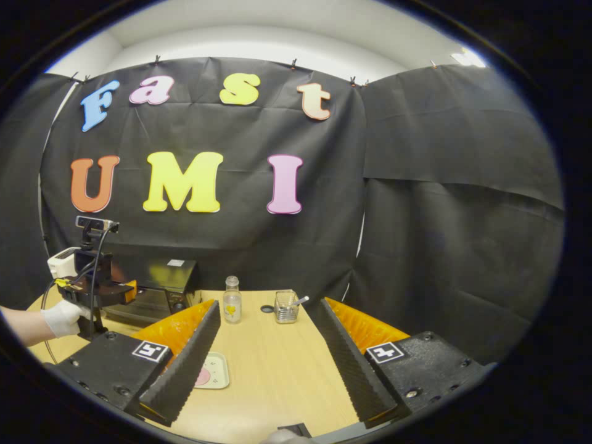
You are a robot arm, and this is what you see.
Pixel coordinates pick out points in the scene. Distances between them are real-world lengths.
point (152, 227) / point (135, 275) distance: 35.0 cm.
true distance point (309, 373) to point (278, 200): 74.5 cm.
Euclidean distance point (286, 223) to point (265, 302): 39.7 cm.
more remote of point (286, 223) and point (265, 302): Point (286, 223).
